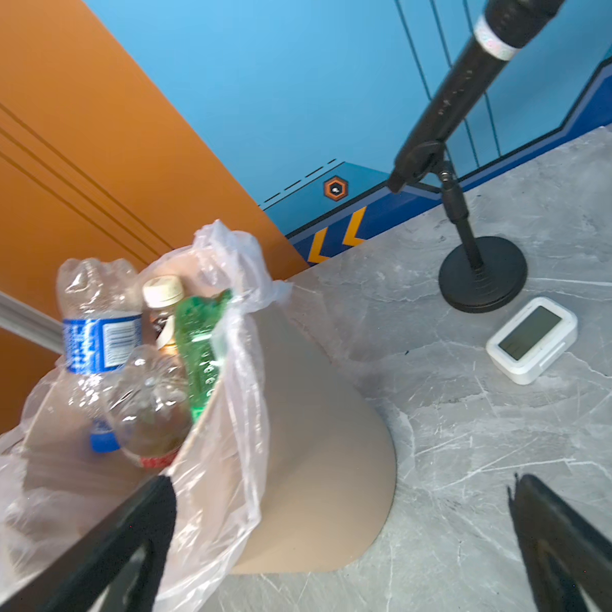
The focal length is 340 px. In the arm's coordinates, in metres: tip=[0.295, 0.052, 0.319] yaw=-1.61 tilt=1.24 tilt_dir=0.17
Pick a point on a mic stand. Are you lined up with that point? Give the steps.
Mic stand: pixel (484, 269)
Spot straight below the gripper: (522, 572)
Error right in the picture ≈ 0.054 m, ignoring height (the point only appears left of the landing spot because of the viewpoint)
Error up in the picture ≈ 0.301 m
Picture right, in the arm's axes = (cos(yaw), sin(yaw)) = (cos(-1.61), sin(-1.61)) = (-0.039, -0.999)
Picture up, in the arm's axes = (-sin(yaw), cos(yaw)) = (0.999, -0.039)
Move = error right * picture right + error up * picture up = 0.054 * (-0.039, -0.999) + 0.301 * (0.999, -0.039) = (0.299, -0.066) m
Target = tip + move = (0.295, 0.052) + (0.299, -0.066) = (0.594, -0.014) m
Length of the move = sqrt(0.299^2 + (-0.066)^2) = 0.306 m
Lined up (within 0.02 m)? 0.306 >= 0.02, so no
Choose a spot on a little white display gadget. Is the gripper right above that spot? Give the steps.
Little white display gadget: pixel (538, 334)
Spot straight below the gripper: (522, 572)
Error right in the picture ≈ 0.083 m
Error up in the picture ≈ 0.187 m
Picture right, in the arm's axes = (cos(yaw), sin(yaw)) = (cos(-1.61), sin(-1.61)) = (-0.039, -0.999)
Picture up, in the arm's axes = (-sin(yaw), cos(yaw)) = (0.999, -0.039)
Move = error right * picture right + error up * picture up = 0.083 * (-0.039, -0.999) + 0.187 * (0.999, -0.039) = (0.184, -0.090) m
Target = tip + move = (0.295, 0.052) + (0.184, -0.090) = (0.479, -0.038) m
Length of the move = sqrt(0.184^2 + (-0.090)^2) = 0.205 m
Lined up (within 0.02 m)? 0.205 >= 0.02, so no
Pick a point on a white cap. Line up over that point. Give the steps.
White cap: pixel (164, 287)
Spot straight below the gripper: (522, 572)
Error right in the picture ≈ -0.198 m
Error up in the picture ≈ 0.184 m
Picture right, in the arm's axes = (cos(yaw), sin(yaw)) = (cos(-1.61), sin(-1.61)) = (-0.039, -0.999)
Picture up, in the arm's axes = (-sin(yaw), cos(yaw)) = (0.999, -0.039)
Move = error right * picture right + error up * picture up = -0.198 * (-0.039, -0.999) + 0.184 * (0.999, -0.039) = (0.192, 0.191) m
Target = tip + move = (0.295, 0.052) + (0.192, 0.191) = (0.487, 0.243) m
Length of the move = sqrt(0.192^2 + 0.191^2) = 0.271 m
Lined up before the move (within 0.02 m)? 0.271 >= 0.02, so no
